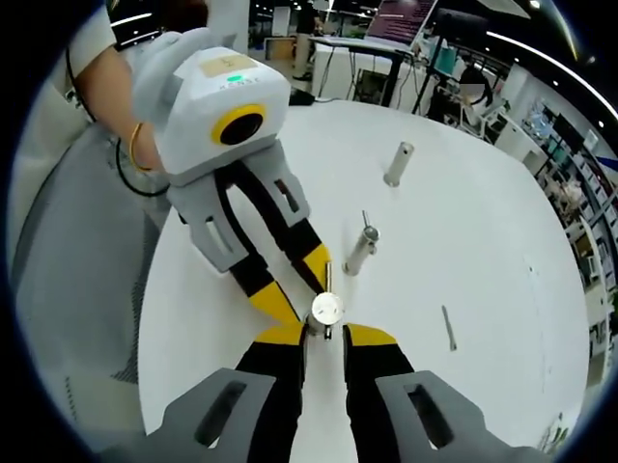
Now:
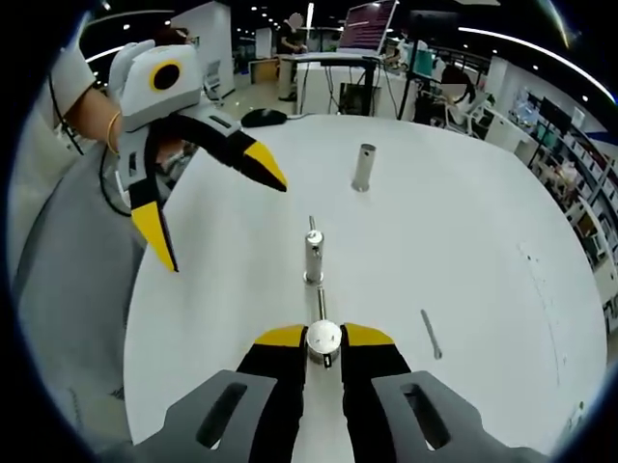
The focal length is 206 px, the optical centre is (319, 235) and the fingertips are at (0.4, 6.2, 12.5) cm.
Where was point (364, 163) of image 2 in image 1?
[400, 160]
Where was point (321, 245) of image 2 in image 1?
[375, 241]
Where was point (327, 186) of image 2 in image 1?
[361, 177]
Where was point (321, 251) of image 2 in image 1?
[374, 246]
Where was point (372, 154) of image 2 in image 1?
[410, 153]
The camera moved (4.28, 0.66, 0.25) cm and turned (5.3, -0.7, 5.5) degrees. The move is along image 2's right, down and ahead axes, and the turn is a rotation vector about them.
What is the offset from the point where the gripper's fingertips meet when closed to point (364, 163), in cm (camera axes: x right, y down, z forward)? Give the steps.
In image 1: (400, 160)
Lens distortion: too large to triangulate
Depth by eye ≈ 24.0 cm
Right of the camera ≈ 5.6 cm
Down from the camera ≈ -9.0 cm
Offset = (right, down, depth) - fingertips = (5.6, -9.0, 24.0) - (0.4, 6.2, 12.5) = (5.2, -15.2, 11.5) cm
Would closing now pinch that exact spot? no
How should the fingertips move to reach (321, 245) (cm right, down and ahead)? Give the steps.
In image 1: (375, 241)
Lens distortion: small
Corrected for the turn = (375, 241) rotated by (-5.3, 0.7, -5.5) degrees = (379, 255)
Disparity in x = 379 - 321 = 58 px
Pixels from centre = 379 - 319 = 60 px
Depth = (focal length × move right - pixels from centre × move ahead) / disparity = (206 × 4.28 - 60 × 0.25) / 58 = (881.68 - 15) / 58 = 866.68 / 58 = 14.9 cm
Right of the camera = (x - centre x) × depth / focal length = (321 - 319) × 14.9 / 206 = 0.1 cm
Down from the camera = (y - centre y) × depth / focal length = (245 - 235) × 14.9 / 206 = 0.7 cm
Offset = (right, down, depth) - fingertips = (0.1, 0.7, 14.9) - (0.4, 6.2, 12.5) = (-0.3, -5.5, 2.4) cm
Would closing now pinch that exact spot? no
